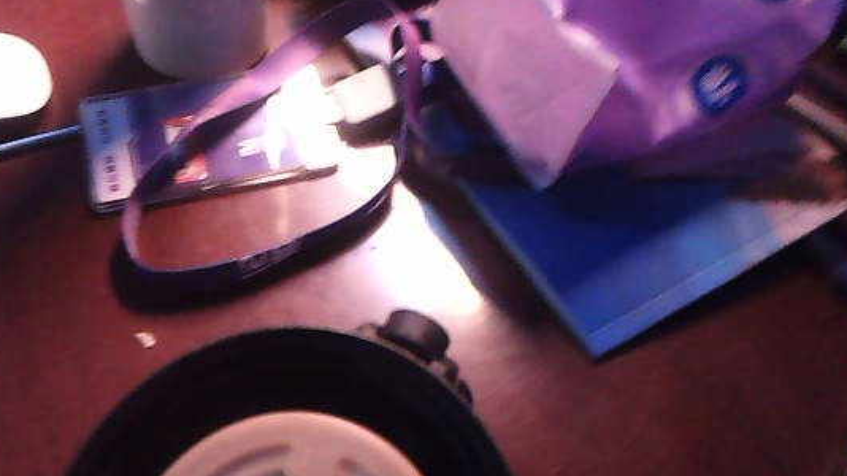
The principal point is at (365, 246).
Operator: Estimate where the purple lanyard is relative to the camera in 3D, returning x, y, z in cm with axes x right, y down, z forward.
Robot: -5.5, 1.2, 27.6
